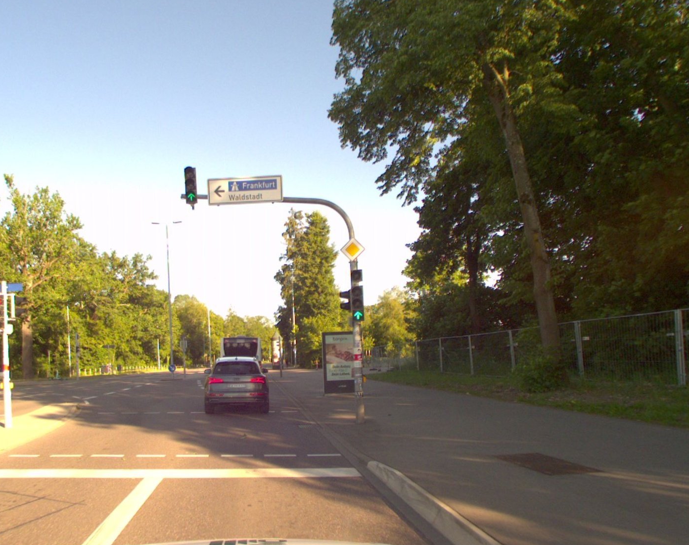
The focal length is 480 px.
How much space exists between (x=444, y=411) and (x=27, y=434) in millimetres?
9621

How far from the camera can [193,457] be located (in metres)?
6.99

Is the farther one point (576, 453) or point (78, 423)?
point (78, 423)

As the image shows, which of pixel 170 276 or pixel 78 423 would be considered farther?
pixel 170 276

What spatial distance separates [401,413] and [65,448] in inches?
312

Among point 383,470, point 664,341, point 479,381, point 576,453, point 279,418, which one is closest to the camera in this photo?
point 383,470

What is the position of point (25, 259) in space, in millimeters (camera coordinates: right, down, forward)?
(-27289, -1495, 37279)

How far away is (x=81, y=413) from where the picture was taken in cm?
1259

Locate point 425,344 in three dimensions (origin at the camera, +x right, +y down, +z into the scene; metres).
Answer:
(4.83, 4.56, 31.73)

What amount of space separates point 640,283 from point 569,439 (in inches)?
380

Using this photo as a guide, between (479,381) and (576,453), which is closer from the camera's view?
(576,453)

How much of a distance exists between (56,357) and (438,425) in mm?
59657

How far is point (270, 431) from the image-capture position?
9.97 metres

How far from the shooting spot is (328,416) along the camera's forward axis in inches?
495

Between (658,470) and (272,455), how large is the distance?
4.80 meters

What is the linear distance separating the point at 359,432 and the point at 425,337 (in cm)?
2257

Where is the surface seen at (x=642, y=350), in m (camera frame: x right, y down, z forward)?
(8.18, 2.33, 15.58)

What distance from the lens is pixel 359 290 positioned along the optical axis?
11.3 m

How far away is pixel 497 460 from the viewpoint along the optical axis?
20.9ft

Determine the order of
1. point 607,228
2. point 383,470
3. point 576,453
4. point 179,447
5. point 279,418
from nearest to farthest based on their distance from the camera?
1. point 383,470
2. point 576,453
3. point 179,447
4. point 279,418
5. point 607,228

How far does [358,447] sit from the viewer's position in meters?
8.16

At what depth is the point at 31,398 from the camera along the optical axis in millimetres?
17888

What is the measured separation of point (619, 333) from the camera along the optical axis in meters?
16.6
